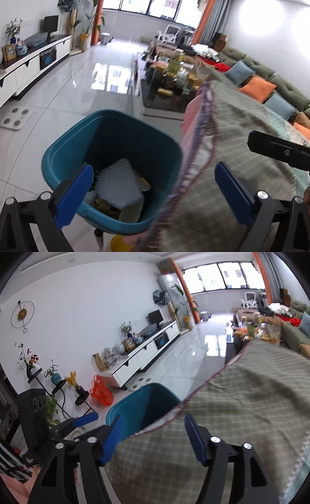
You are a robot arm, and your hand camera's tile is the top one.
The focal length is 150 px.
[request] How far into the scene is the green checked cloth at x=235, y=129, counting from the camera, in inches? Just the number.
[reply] 9.6
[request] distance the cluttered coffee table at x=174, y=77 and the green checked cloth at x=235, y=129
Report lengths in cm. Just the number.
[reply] 86.5
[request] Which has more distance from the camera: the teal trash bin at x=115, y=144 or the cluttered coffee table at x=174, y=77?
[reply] cluttered coffee table
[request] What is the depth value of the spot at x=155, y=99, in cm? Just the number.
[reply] 91.8
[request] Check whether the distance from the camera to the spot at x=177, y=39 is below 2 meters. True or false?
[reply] False
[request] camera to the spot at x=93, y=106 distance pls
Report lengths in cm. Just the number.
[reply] 131.1
